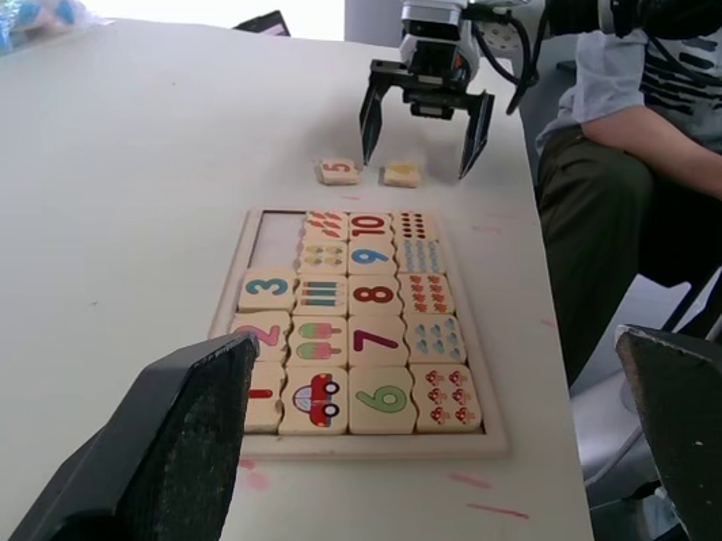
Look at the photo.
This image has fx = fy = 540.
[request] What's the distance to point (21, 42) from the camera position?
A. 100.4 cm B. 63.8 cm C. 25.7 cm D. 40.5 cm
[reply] B. 63.8 cm
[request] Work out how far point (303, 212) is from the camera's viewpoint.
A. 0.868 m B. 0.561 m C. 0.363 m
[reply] C. 0.363 m
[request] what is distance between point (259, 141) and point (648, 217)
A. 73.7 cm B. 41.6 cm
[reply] A. 73.7 cm
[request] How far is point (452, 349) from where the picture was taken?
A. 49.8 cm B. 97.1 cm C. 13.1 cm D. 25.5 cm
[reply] D. 25.5 cm
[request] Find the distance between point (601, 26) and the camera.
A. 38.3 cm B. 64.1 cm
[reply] A. 38.3 cm
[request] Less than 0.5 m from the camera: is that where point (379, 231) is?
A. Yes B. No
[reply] A. Yes
